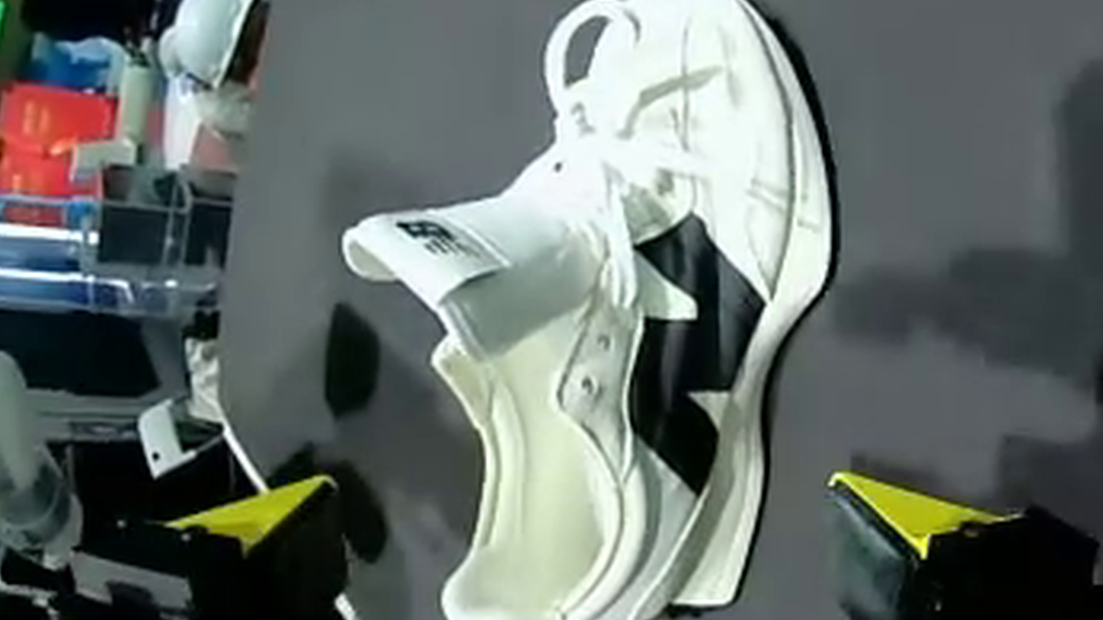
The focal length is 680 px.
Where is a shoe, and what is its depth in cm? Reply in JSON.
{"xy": [621, 295], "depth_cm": 22.4}
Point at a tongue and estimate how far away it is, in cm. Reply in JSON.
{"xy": [493, 263], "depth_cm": 19.2}
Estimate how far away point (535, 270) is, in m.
0.20
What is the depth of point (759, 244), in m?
0.25
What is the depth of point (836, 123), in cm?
26.8
